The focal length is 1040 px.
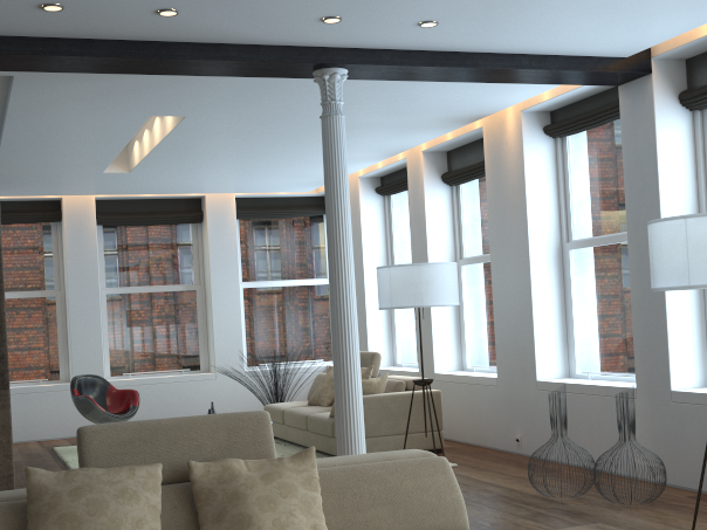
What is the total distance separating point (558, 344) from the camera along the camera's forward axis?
9.03 meters

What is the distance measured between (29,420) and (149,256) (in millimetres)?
2605

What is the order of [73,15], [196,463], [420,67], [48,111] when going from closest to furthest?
1. [196,463]
2. [73,15]
3. [420,67]
4. [48,111]

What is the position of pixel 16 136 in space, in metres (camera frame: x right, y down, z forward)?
(-2.85, -1.09, 8.76)

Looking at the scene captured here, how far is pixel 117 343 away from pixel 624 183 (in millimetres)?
7731

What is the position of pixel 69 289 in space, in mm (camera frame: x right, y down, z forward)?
(-3539, 307, 12846)

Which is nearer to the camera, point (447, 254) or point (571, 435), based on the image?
point (571, 435)

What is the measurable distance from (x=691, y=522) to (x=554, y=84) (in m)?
3.52

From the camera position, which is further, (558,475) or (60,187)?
(60,187)

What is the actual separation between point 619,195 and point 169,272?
7.02 m

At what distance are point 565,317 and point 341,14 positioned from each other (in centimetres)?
419

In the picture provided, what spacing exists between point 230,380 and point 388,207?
3.10 metres

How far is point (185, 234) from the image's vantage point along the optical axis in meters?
13.8

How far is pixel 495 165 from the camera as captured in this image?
9.49m

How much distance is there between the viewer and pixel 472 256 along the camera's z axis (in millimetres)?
10742

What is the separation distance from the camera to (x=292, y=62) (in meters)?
6.43

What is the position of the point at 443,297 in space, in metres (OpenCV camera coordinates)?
(0.75, 0.28, 8.71)

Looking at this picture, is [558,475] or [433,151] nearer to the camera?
[558,475]

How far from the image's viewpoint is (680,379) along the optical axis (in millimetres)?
7293

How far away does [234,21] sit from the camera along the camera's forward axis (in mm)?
5843

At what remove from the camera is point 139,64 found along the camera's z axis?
6.25m

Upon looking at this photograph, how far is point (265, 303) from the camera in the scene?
14072mm

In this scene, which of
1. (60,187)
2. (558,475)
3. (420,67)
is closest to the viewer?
(420,67)
